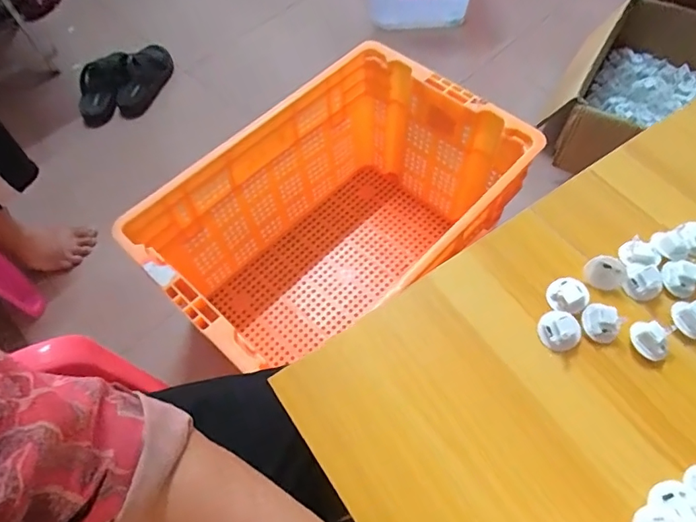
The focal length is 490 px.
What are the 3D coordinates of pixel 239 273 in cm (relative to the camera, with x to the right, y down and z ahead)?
(-23.0, 2.6, 103.6)

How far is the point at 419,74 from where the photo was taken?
2.800ft

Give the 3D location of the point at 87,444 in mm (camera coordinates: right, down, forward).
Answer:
(-131, 92, 246)

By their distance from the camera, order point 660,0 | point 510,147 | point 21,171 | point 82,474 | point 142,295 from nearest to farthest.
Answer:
point 82,474
point 510,147
point 21,171
point 142,295
point 660,0

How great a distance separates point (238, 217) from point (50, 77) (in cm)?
94.2

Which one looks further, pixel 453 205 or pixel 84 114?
pixel 84 114

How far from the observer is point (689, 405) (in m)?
0.389

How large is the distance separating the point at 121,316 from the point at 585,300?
933mm

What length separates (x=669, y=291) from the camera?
1.384 feet

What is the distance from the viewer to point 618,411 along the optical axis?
15.45 inches

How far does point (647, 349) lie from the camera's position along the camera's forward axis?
39.2 cm

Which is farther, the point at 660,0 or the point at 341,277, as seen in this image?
the point at 660,0

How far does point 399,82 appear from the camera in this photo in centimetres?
92.2

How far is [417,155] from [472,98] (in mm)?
205

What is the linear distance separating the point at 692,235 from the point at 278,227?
0.793 metres

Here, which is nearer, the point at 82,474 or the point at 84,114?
the point at 82,474

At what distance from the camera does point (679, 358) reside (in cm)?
40.2

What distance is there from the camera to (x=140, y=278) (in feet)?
3.530

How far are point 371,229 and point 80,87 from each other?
2.985ft

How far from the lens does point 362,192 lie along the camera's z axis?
113.3 centimetres

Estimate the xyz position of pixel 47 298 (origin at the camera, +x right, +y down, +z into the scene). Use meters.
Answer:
(-0.634, 0.080, 1.030)

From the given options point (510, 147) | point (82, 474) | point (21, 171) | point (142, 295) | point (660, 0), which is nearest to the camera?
point (82, 474)

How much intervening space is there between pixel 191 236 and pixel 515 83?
41.79 inches
